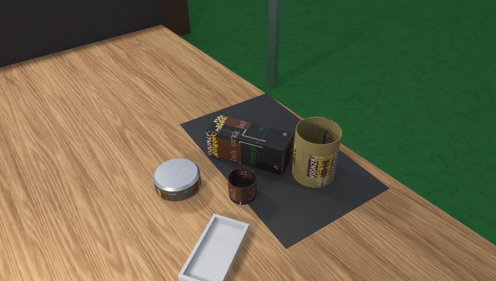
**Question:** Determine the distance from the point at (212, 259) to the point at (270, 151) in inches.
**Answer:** Around 8.8 inches

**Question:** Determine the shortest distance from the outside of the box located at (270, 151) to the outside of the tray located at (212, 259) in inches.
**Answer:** Around 5.5 inches

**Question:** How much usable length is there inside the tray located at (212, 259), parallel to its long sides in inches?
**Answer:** Around 4.5 inches

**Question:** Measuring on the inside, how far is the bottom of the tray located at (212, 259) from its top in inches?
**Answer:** Around 0.3 inches

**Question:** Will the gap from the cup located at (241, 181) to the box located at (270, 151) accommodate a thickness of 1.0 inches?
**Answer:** Yes

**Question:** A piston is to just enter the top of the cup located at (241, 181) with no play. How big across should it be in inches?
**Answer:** Around 1.9 inches

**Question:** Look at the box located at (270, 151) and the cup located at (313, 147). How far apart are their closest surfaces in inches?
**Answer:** Around 0.4 inches

